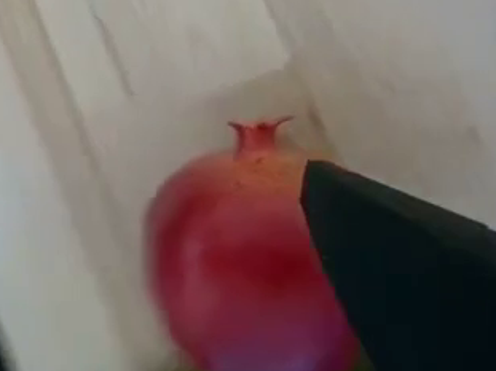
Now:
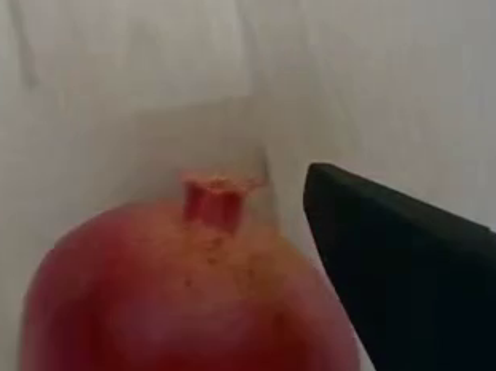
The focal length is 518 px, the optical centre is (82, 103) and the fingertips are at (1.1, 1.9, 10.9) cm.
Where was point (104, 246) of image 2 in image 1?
[187, 180]
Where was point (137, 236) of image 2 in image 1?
[208, 165]
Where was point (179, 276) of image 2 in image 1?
[234, 185]
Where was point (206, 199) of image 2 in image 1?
[247, 133]
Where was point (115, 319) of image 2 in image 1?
[195, 220]
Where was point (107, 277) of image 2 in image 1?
[188, 198]
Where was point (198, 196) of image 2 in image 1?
[243, 133]
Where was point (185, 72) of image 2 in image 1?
[239, 61]
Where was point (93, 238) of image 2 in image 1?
[180, 177]
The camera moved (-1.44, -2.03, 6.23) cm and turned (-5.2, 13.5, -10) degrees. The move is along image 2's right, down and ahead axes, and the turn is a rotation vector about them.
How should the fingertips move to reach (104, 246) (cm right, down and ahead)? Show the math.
Match in image 1: (187, 180)
Lens distortion: small
Without the rotation = (187, 180) rotated by (5.2, -13.5, 10) degrees = (53, 138)
Shift in y = 138 − 246 = -108 px
Pixels from centre = 138 − 103 = 35 px
Depth = (focal length × move down − pixels from centre × move ahead) / shift = (518 × (-2.03) − 35 × 6.23) / (-108) = (-1051.54 − 218.05) / (-108) = -1269.59 / (-108) = 11.8 cm
Right of the camera = (x − centre x) × depth / focal length = (104 − 82) × 11.8 / 518 = 0.5 cm
Down from the camera = (y − centre y) × depth / focal length = (246 − 103) × 11.8 / 518 = 3.3 cm
From the fingertips = (right, down, depth) − fingertips = (0.5, 3.3, 11.8) − (1.1, 1.9, 10.9) = (-0.6, 1.4, 0.9) cm
Between the fingers? maybe
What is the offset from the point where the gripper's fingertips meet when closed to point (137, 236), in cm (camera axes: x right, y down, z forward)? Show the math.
Match in image 1: (208, 165)
Lens distortion: small
Without the rotation = (208, 165) rotated by (5.2, -13.5, 10) degrees = (75, 126)
Shift in y = 126 − 236 = -110 px
Pixels from centre = 126 − 103 = 23 px
Depth = (focal length × move down − pixels from centre × move ahead) / shift = (518 × (-2.03) − 23 × 6.23) / (-110) = (-1051.54 − 143.29) / (-110) = -1194.83 / (-110) = 10.9 cm
Right of the camera = (x − centre x) × depth / focal length = (137 − 82) × 10.9 / 518 = 1.2 cm
Down from the camera = (y − centre y) × depth / focal length = (236 − 103) × 10.9 / 518 = 2.8 cm
From the fingertips = (right, down, depth) − fingertips = (1.2, 2.8, 10.9) − (1.1, 1.9, 10.9) = (0.1, 0.9, 0.0) cm
Between the fingers? yes
